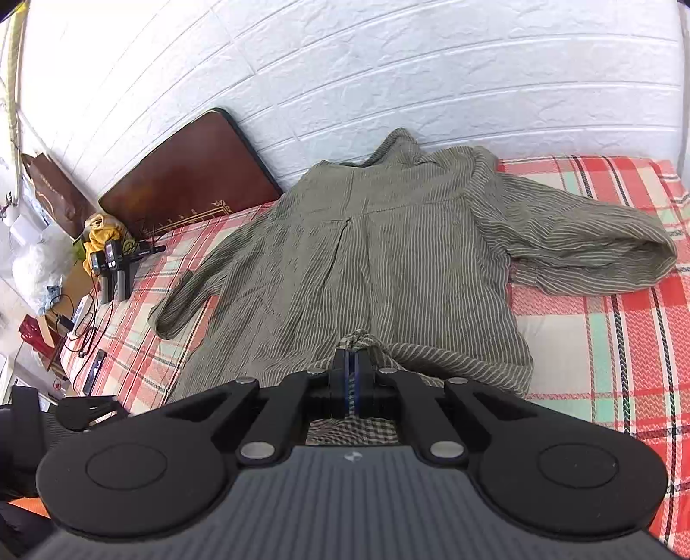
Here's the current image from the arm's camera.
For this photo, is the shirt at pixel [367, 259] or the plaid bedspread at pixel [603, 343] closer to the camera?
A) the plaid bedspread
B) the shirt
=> A
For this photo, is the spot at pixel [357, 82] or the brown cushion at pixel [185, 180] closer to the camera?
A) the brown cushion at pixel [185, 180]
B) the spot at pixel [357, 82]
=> B
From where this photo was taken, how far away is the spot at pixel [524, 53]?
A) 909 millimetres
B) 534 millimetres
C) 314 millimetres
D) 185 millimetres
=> C
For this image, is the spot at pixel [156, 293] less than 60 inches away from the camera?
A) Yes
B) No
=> A
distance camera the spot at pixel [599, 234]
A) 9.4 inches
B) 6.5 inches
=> A
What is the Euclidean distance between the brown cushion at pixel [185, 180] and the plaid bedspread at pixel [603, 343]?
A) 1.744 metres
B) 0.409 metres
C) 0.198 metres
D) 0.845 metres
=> D
